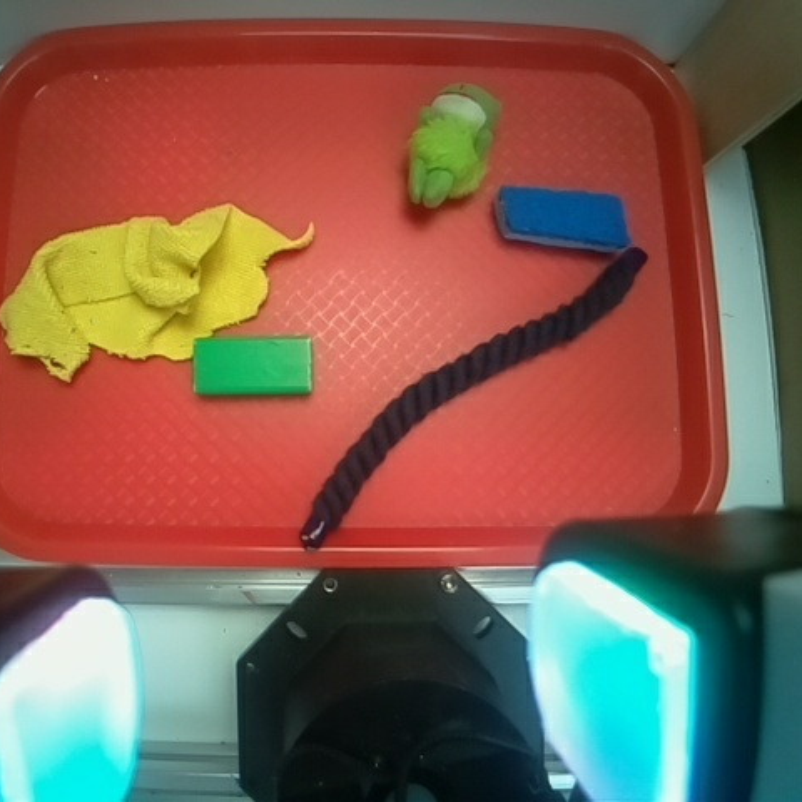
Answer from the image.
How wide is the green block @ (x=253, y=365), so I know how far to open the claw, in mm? ~29mm
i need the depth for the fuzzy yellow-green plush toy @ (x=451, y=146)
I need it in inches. ~10.4in
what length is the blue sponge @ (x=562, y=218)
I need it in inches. ~2.8in
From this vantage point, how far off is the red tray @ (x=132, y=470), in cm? ~29.1cm
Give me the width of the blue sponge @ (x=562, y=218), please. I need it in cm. ~3.0cm
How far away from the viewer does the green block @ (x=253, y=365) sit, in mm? ~282mm
